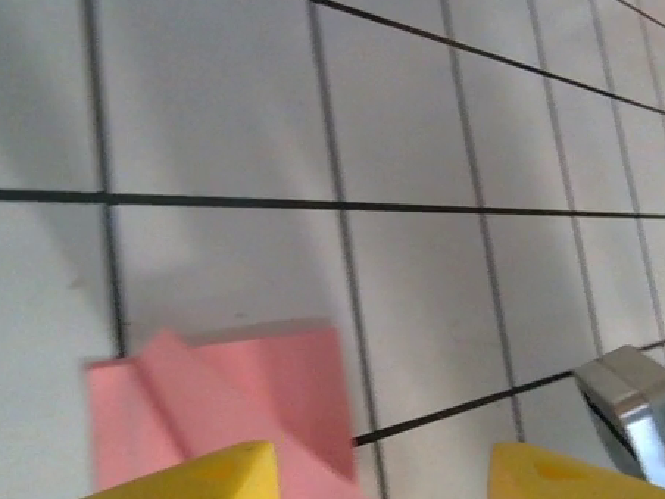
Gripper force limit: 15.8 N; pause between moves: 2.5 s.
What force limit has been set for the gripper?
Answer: 15.8 N
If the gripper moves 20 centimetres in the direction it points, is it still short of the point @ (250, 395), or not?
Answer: No
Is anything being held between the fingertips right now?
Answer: Nothing appears to be held
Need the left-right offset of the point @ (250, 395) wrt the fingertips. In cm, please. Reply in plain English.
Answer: I'd say 5 centimetres left.
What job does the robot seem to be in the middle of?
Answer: Possibly folding or handling the pink sheet
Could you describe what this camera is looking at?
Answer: The view shows a white tiled surface crossed by dark lines. A flat pink piece that looks like folded paper or cloth lies at the lower left, and a shiny silver, metallic-looking object sits at the right edge. Two yellow fingertips reach in from the bottom.
